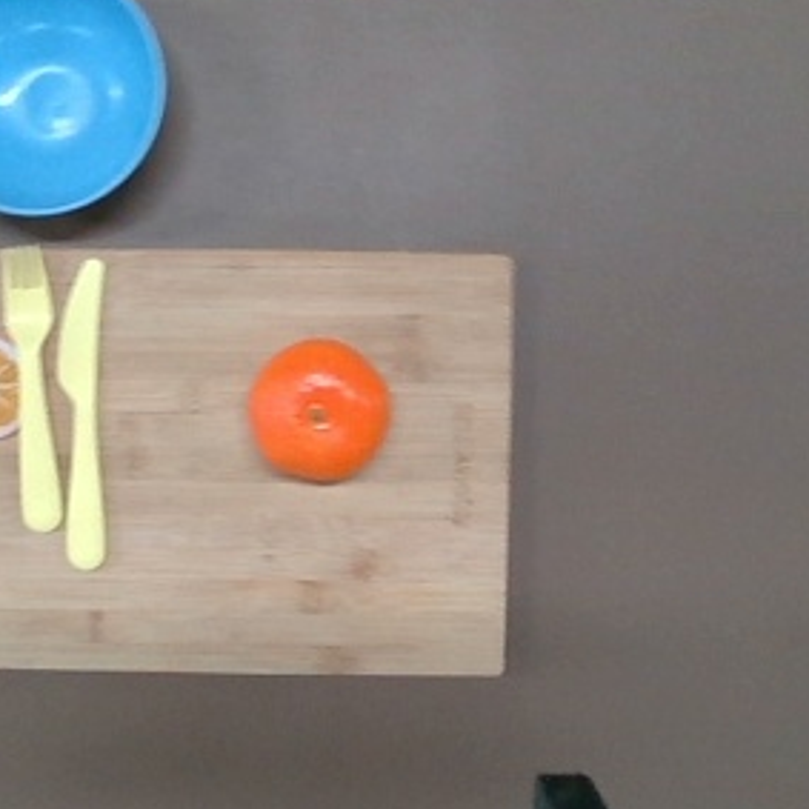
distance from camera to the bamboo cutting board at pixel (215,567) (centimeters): 62.3
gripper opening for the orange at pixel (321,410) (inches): 2.9
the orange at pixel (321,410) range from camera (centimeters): 56.6
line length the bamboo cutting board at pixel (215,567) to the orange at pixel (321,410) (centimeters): 12.1
